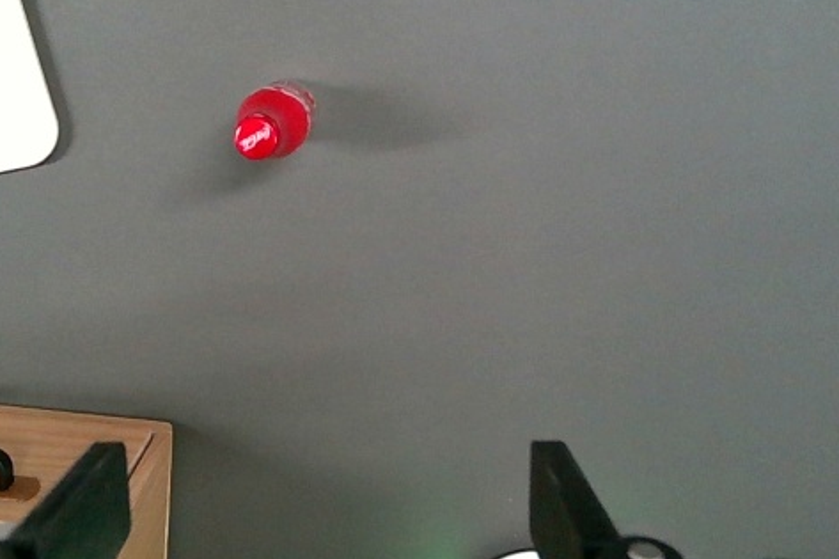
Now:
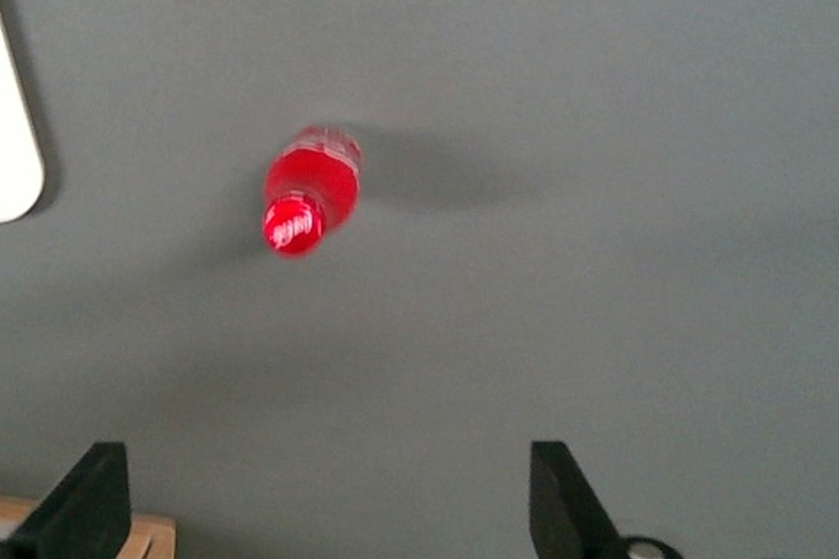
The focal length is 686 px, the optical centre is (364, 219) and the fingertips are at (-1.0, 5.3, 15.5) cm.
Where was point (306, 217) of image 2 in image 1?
[265, 131]
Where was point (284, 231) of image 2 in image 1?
[249, 140]
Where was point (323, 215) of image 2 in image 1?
[279, 133]
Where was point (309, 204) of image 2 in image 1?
[268, 124]
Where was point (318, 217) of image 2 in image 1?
[275, 133]
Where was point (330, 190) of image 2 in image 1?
[286, 116]
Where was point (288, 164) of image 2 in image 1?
[253, 98]
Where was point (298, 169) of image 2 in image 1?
[260, 100]
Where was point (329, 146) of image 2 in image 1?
[286, 89]
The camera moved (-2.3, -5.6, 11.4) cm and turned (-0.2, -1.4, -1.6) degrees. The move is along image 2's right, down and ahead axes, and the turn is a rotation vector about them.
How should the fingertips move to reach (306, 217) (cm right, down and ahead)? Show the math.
In image 1: (265, 131)
Lens distortion: small
Without the rotation = (265, 131) rotated by (0.2, 1.4, 1.6) degrees = (285, 126)
Parallax in y = 126 - 217 = -91 px
Pixels from centre = 126 - 219 = -93 px
Depth = (focal length · move down - pixels from centre · move ahead) / parallax = (686 · (-5.6) - (-93) · 11.4) / (-91) = (-3841.6 - (-1060.2)) / (-91) = -2781.4 / (-91) = 30.6 cm
Right of the camera = (x - centre x) · depth / focal length = (306 - 364) · 30.6 / 686 = -2.6 cm
Down from the camera = (y - centre y) · depth / focal length = (217 - 219) · 30.6 / 686 = -0.1 cm
From the fingertips = (right, down, depth) - fingertips = (-2.6, -0.1, 30.6) - (-1.0, 5.3, 15.5) = (-1.6, -5.4, 15.1) cm
Between the fingers? no
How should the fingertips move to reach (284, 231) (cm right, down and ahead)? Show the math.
In image 1: (249, 140)
Lens distortion: small
Without the rotation = (249, 140) rotated by (0.2, 1.4, 1.6) degrees = (268, 135)
Parallax in y = 135 - 231 = -96 px
Pixels from centre = 135 - 219 = -84 px
Depth = (focal length · move down - pixels from centre · move ahead) / parallax = (686 · (-5.6) - (-84) · 11.4) / (-96) = (-3841.6 - (-957.6)) / (-96) = -2884 / (-96) = 30.0 cm
Right of the camera = (x - centre x) · depth / focal length = (284 - 364) · 30.0 / 686 = -3.5 cm
Down from the camera = (y - centre y) · depth / focal length = (231 - 219) · 30.0 / 686 = 0.5 cm
From the fingertips = (right, down, depth) - fingertips = (-3.5, 0.5, 30.0) - (-1.0, 5.3, 15.5) = (-2.5, -4.8, 14.5) cm
Between the fingers? no
